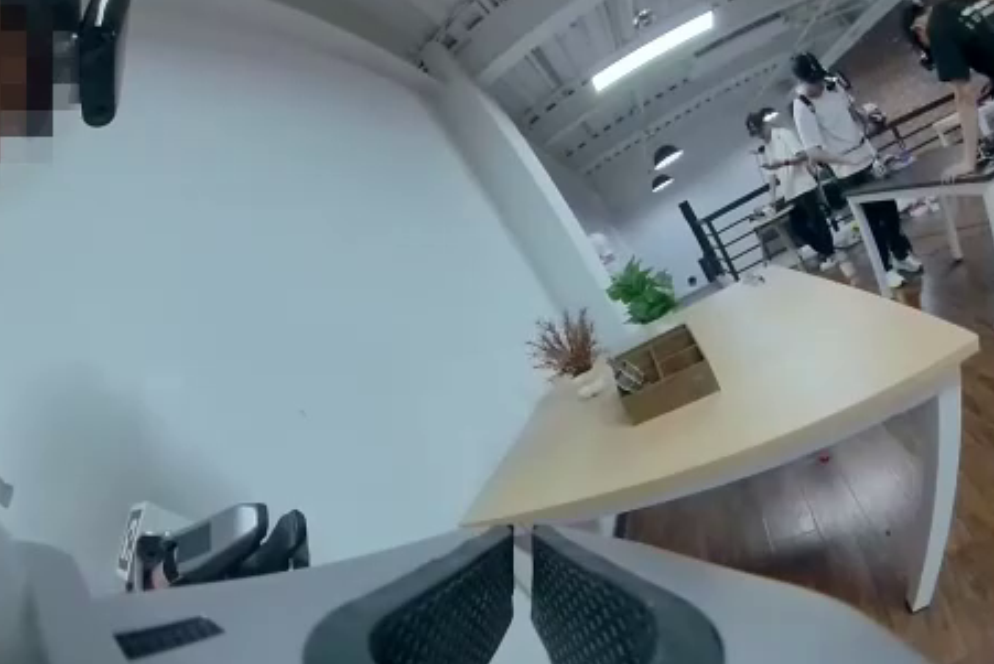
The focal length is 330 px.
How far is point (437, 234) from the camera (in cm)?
122.0
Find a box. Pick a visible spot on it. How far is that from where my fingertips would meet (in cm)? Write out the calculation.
Where the fingertips would meet: at (507, 520), depth: about 10.7 cm
Box: at (666, 376), depth: about 70.8 cm
Forward = object depth - fingertip depth = 70.8 - 10.7 = 60.1 cm
Right of the fingertips: about 31.5 cm
Down from the fingertips: about -2.7 cm
Distance = sqrt(forward^2 + right^2 + down^2) = sqrt(60.1^2 + 31.5^2 + (-2.7)^2) = 67.9 cm
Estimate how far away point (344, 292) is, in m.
0.768
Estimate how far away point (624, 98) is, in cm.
373.0
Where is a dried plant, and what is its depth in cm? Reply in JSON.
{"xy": [567, 343], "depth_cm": 99.0}
